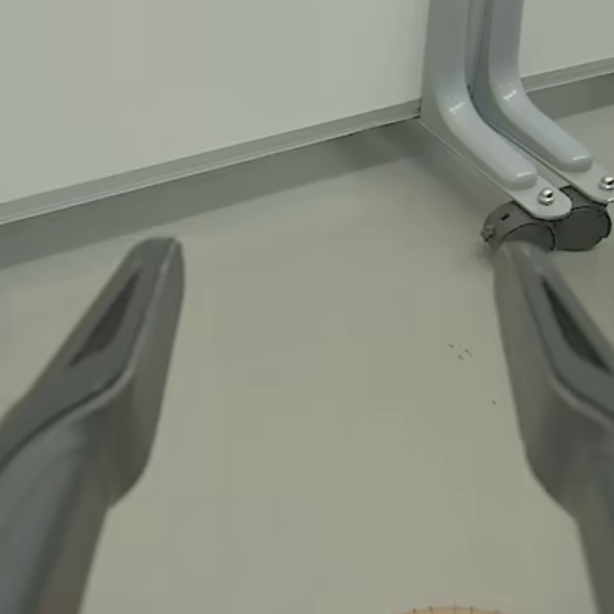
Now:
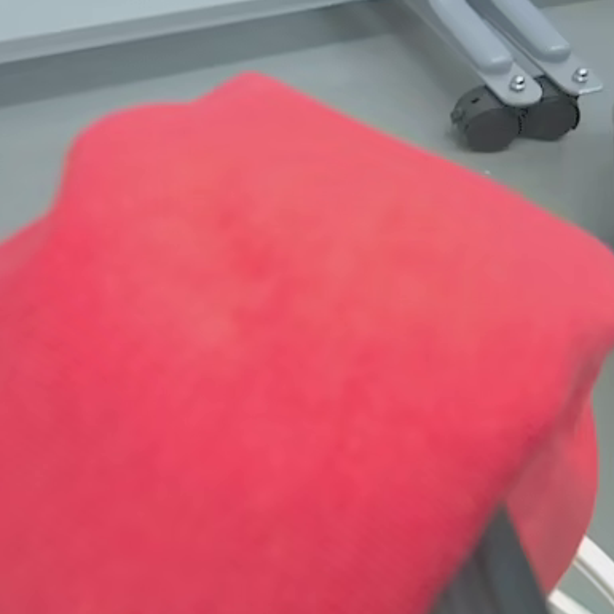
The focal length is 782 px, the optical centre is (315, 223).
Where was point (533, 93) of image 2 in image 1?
[563, 204]
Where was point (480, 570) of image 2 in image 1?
on the gripper
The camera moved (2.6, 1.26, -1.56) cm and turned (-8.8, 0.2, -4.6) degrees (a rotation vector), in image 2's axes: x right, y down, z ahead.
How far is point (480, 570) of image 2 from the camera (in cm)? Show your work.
In image 1: it moves with the camera, so can't triangulate
Depth: about 6.7 cm
